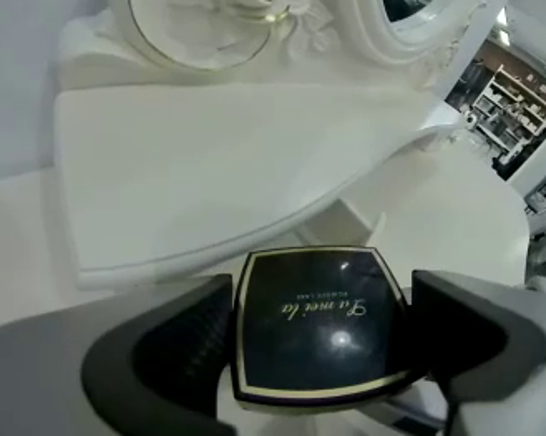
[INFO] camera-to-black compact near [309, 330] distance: 9.5 cm.
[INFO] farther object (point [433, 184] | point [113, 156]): Point [433, 184].
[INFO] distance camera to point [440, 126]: 35.6 cm.
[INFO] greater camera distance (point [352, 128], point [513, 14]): Point [513, 14].
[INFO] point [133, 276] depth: 9.6 cm.
